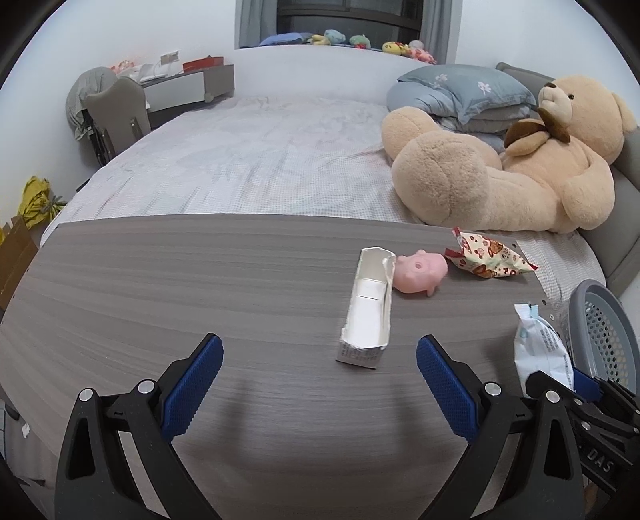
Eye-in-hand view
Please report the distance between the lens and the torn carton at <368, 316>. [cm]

Approx. 14.9cm

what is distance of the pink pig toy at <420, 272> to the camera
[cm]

Approx. 18.7cm

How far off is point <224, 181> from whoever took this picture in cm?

Approx. 50.6cm

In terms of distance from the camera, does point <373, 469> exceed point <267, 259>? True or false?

False

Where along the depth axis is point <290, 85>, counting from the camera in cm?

Approx. 128.3cm

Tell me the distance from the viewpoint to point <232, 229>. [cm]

Approx. 24.9cm

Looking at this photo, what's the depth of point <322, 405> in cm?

Approx. 14.0cm

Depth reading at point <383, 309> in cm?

Approx. 15.3cm

